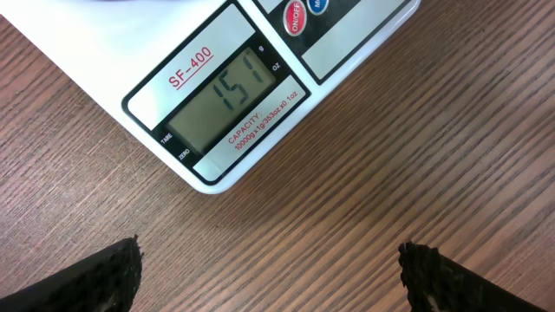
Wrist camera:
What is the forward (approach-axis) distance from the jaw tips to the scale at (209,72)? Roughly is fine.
6 cm
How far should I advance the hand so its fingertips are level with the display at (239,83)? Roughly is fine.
6 cm
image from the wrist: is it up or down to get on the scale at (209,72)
up
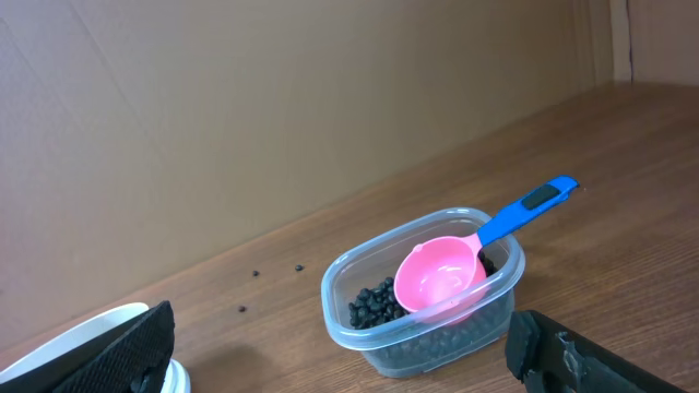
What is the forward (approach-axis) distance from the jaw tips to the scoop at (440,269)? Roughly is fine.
18 cm
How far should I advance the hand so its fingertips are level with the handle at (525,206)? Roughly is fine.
16 cm
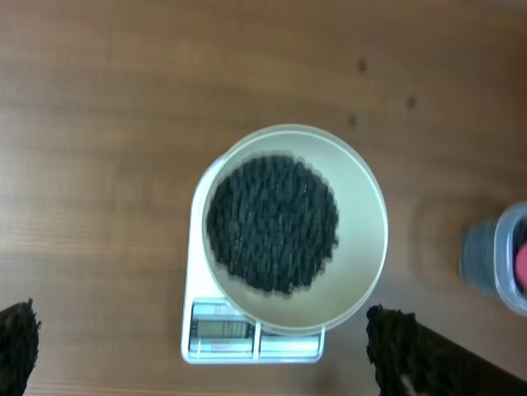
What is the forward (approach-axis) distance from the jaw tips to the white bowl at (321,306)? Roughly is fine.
16 cm
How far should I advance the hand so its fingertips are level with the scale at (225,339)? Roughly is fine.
19 cm
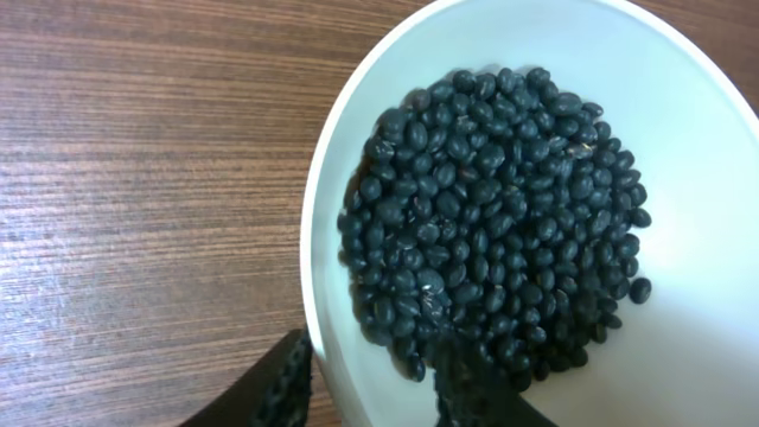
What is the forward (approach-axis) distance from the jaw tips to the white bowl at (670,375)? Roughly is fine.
3 cm
